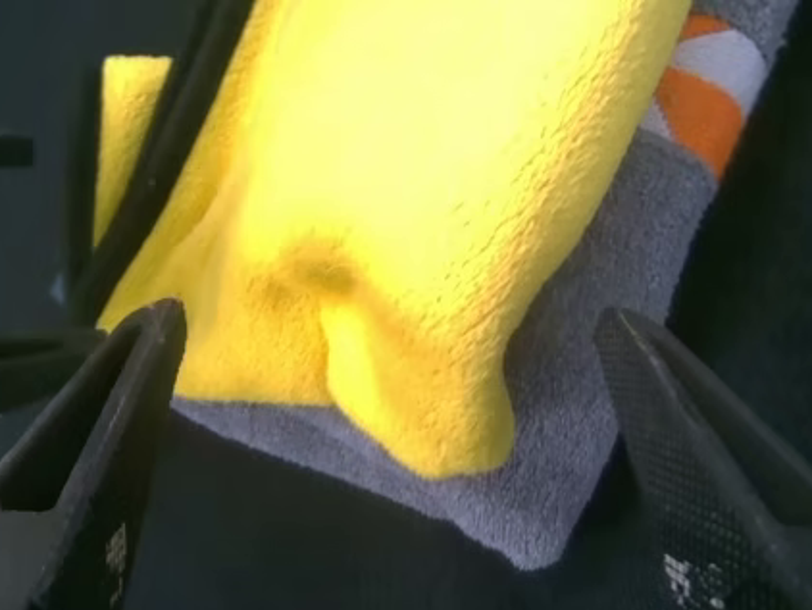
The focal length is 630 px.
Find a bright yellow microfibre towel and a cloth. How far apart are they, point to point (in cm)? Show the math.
Bright yellow microfibre towel: at (399, 172), depth ≈ 13.8 cm
Cloth: at (364, 237), depth ≈ 14.0 cm
Offset across the image ≈ 1.6 cm
Depth offset = 14.0 - 13.8 = 0.2 cm
Total distance = √(offset across the image² + depth offset²) = √(1.6² + 0.2²) = 1.6 cm
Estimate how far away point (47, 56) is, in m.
0.30
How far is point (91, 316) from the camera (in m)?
0.18
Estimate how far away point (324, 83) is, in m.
0.15
